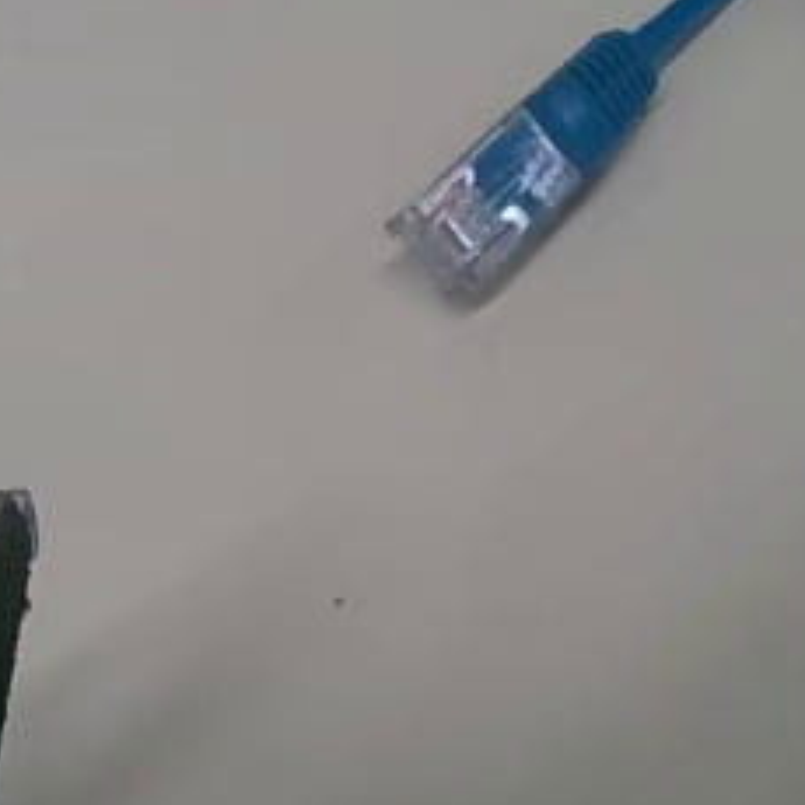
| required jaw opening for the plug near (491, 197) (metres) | 0.012 |
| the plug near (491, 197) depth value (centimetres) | 15.6 |
